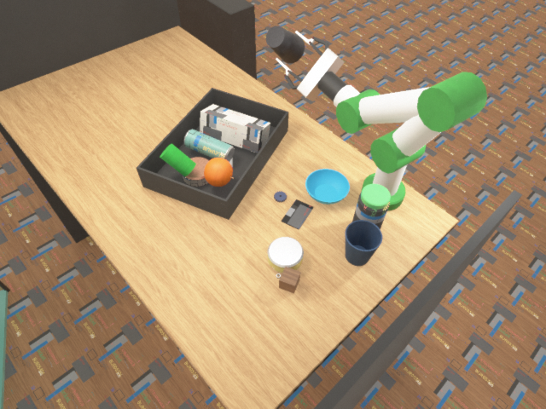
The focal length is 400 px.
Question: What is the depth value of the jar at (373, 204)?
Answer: 89.9 cm

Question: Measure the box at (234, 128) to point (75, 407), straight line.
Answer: 120.3 cm

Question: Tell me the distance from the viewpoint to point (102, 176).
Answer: 113.6 cm

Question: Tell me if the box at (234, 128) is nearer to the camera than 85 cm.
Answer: no

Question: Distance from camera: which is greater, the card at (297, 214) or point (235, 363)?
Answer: the card at (297, 214)

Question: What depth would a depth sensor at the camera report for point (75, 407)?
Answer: 153.7 cm

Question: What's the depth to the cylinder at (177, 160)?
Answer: 104.3 cm

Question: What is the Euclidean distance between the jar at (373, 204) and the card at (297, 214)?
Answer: 22.9 cm

